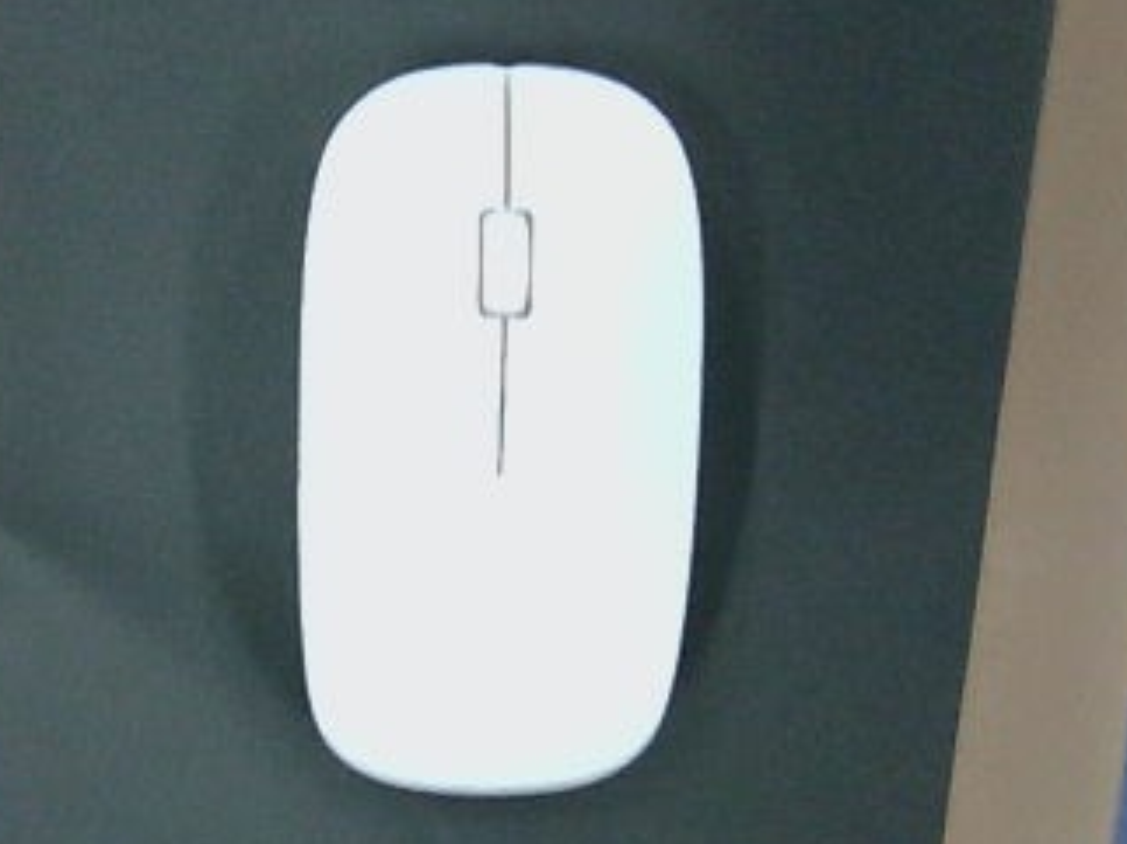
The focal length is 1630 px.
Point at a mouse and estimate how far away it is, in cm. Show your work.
Position in the image: (502, 243)
Endpoints: (483, 797), (511, 65)
Size in pixels = sqrt((511 - 483)^2 + (797 - 65)^2) = 733 px
True size: about 11.2 cm
Distance = focal length * true size / size in pixels = 1630 * 11.2 / 733 = 24.9 cm
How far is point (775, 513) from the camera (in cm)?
26.1
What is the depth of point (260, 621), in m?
0.27
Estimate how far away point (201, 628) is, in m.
0.27
